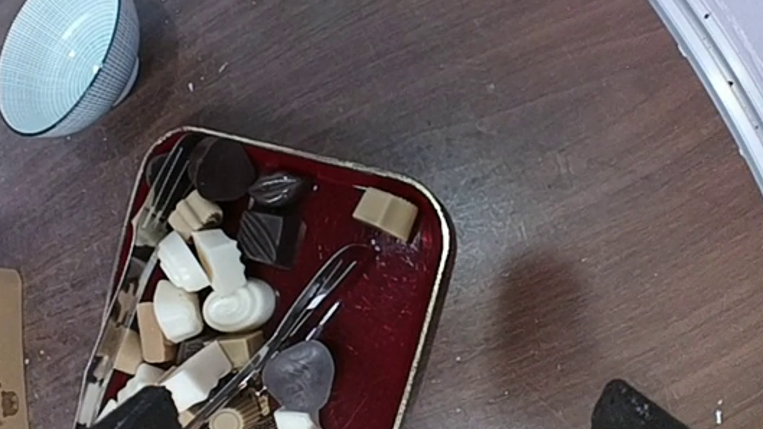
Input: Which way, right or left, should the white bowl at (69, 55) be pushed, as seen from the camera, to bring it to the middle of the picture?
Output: right
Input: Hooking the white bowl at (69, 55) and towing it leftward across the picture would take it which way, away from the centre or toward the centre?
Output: away from the centre
